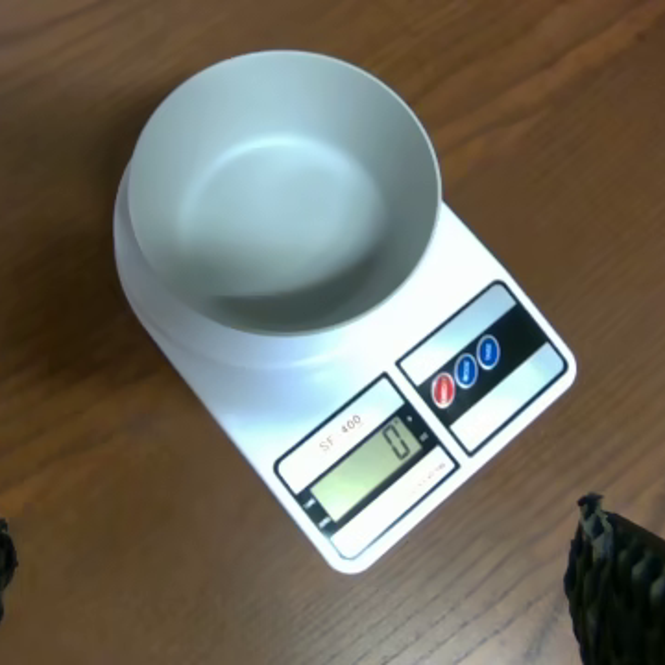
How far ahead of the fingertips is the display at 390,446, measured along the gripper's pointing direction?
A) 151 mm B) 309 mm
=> A
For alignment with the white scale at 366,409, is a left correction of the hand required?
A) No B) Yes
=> A
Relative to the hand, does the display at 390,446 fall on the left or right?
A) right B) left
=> A
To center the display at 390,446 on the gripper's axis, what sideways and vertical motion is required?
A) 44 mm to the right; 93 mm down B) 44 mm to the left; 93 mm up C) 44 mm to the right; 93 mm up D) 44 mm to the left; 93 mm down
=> A
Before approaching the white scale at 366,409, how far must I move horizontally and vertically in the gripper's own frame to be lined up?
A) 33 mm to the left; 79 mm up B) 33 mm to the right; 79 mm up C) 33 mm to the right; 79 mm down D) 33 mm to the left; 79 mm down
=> C
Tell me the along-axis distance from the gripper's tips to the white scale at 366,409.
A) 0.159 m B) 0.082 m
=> A
